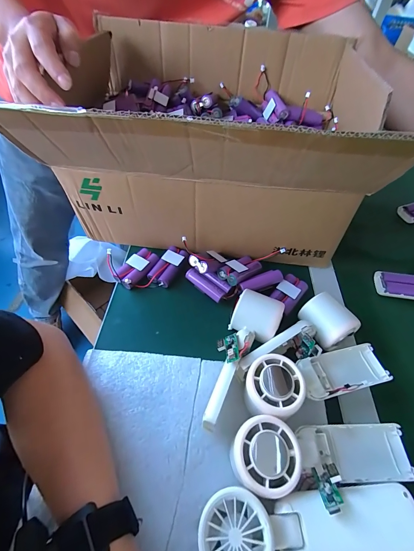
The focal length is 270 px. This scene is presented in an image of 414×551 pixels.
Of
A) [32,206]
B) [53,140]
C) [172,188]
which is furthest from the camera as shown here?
[32,206]

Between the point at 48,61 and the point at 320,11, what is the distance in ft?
1.33

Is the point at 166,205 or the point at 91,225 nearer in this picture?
the point at 166,205

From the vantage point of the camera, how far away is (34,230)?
0.70m

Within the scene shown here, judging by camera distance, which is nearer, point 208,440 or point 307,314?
point 208,440

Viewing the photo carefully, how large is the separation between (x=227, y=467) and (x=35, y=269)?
0.80 meters

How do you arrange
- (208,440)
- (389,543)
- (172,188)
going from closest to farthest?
(389,543) < (208,440) < (172,188)

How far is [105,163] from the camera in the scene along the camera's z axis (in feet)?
1.01

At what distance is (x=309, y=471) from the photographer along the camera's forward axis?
0.867ft

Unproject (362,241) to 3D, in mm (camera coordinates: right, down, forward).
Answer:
(348, -80, 607)

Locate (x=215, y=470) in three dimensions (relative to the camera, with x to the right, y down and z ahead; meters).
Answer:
(0.008, 0.183, 0.287)

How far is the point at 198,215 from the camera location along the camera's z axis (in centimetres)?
38.2

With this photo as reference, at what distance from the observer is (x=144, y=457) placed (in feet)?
0.95

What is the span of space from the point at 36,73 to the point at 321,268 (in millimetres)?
452

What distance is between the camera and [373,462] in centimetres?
28.2

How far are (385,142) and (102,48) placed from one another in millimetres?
403

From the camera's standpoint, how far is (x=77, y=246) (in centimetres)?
100.4

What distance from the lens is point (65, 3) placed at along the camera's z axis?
378 mm

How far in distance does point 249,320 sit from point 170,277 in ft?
0.45

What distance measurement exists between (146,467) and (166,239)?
283 millimetres

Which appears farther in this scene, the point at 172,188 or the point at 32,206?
the point at 32,206

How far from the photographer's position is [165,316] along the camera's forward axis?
1.287 ft

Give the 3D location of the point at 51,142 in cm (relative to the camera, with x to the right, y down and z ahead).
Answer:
(-16.2, -14.0, 27.3)
